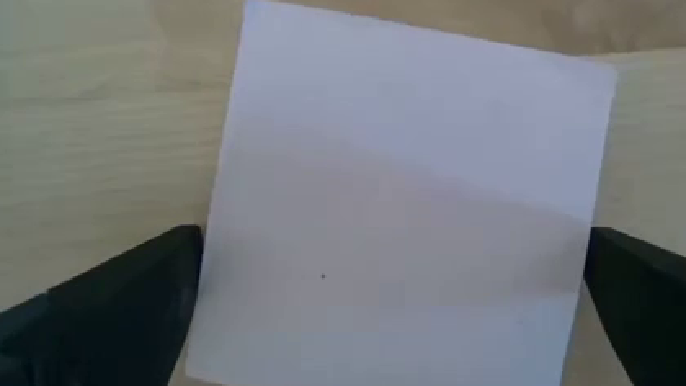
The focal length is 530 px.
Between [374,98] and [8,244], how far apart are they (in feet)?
0.268

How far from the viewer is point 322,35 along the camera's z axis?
0.339ft

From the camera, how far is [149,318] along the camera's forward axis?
82mm

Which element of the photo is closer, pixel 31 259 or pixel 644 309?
pixel 644 309

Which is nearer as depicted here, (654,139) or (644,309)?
(644,309)

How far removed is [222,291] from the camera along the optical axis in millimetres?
105

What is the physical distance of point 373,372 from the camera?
10.8 centimetres

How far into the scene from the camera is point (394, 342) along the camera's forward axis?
107 millimetres

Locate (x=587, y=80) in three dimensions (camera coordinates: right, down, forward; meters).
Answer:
(0.050, -0.023, 0.105)

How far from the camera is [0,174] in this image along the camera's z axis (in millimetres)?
109

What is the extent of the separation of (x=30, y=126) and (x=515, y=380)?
11.3 cm

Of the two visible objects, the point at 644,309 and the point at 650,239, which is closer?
the point at 644,309

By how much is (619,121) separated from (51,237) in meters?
0.122

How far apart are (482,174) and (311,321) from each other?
4.5cm

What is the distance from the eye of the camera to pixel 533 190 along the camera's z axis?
4.18 inches

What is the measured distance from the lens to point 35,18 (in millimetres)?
106

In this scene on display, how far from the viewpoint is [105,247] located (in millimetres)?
111

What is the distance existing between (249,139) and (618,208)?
0.079 m

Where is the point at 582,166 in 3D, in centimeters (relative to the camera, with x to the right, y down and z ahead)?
(4.9, -0.6, 10.6)

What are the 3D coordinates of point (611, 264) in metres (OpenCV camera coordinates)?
(0.050, 0.013, 0.099)
